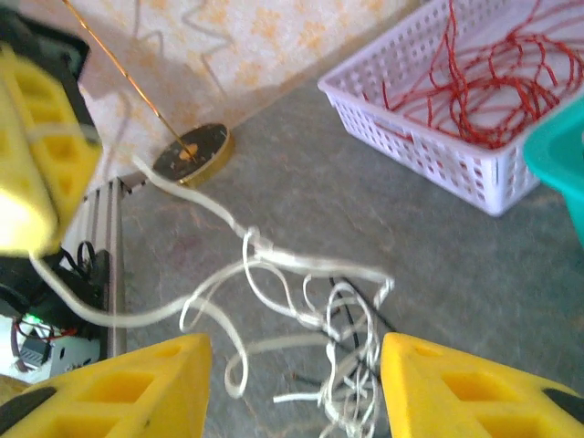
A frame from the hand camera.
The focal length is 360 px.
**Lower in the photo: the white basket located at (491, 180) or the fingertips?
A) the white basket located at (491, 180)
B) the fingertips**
B

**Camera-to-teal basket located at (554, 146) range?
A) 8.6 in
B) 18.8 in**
A

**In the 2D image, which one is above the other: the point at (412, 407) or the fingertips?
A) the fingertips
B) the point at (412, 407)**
A

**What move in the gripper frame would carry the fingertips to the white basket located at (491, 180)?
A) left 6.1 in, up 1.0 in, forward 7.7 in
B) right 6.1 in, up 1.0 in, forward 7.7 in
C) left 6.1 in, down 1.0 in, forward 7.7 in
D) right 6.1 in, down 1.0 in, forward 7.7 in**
D

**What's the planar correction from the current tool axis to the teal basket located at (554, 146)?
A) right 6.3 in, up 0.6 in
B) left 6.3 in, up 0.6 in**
A

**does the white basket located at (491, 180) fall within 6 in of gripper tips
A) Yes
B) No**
B

